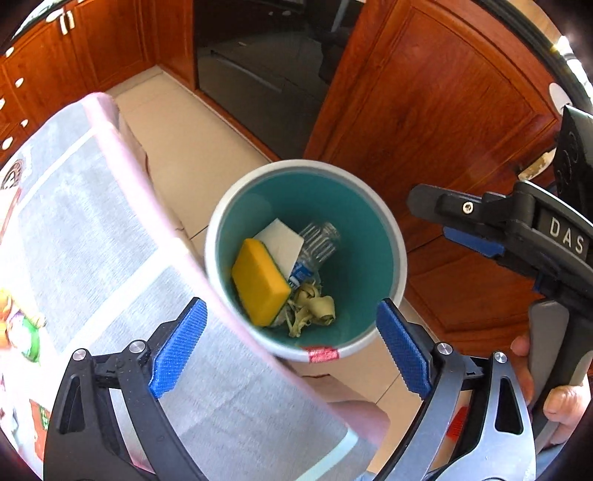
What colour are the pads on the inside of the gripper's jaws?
The pads are blue.
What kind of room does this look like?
A kitchen with wooden cabinets
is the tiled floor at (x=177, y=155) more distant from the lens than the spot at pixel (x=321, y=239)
yes
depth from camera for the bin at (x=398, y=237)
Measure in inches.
roughly 10.4 inches
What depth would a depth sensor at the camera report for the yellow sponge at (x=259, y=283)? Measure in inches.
roughly 11.3 inches
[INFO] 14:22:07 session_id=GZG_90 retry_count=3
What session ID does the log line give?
The session ID is GZG_90.
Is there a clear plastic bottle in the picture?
Yes, there is a clear plastic bottle.
